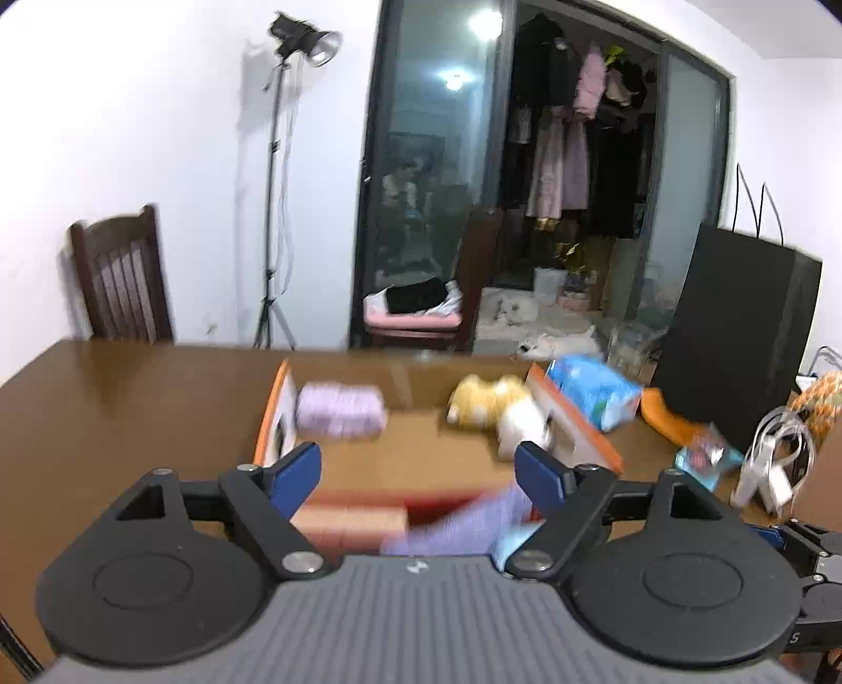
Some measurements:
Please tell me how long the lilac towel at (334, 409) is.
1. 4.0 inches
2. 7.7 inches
1. 4.0 inches
